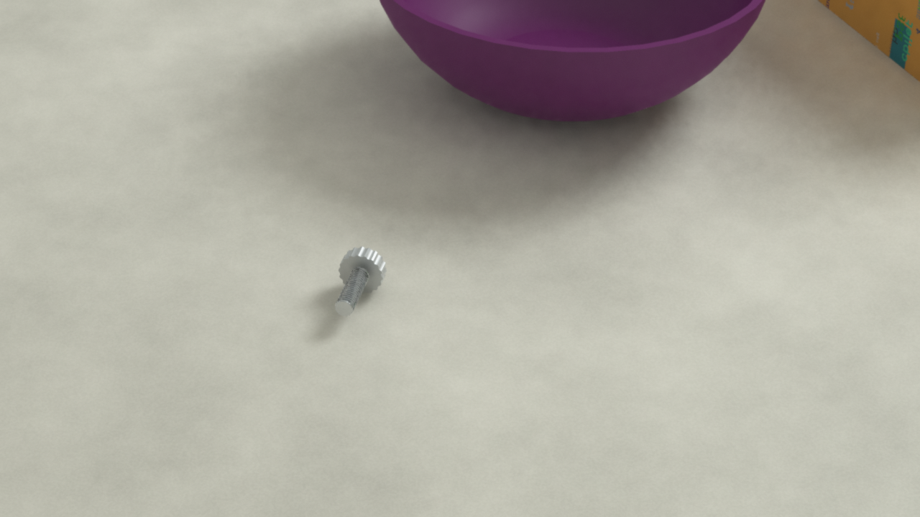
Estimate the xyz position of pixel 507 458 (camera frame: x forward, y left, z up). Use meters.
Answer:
(0.562, -0.014, -0.057)

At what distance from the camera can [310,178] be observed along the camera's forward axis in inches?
26.87

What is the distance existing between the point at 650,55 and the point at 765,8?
0.147m

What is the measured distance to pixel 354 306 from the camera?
0.610 m

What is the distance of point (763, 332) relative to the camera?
0.613 m

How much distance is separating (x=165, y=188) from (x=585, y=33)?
0.604 feet

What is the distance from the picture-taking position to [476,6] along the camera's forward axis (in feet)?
2.513

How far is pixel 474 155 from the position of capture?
697 millimetres

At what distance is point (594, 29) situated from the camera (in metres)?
0.766

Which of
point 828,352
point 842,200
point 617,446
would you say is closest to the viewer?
point 617,446

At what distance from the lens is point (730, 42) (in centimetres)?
68.4

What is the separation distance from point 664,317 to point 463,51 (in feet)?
0.393

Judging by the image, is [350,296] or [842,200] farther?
[842,200]

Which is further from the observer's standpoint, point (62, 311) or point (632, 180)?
point (632, 180)

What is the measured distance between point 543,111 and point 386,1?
67 millimetres

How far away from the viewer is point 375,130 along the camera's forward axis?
0.710 meters

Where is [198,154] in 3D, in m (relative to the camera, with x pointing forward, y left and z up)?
(0.695, 0.092, 0.037)

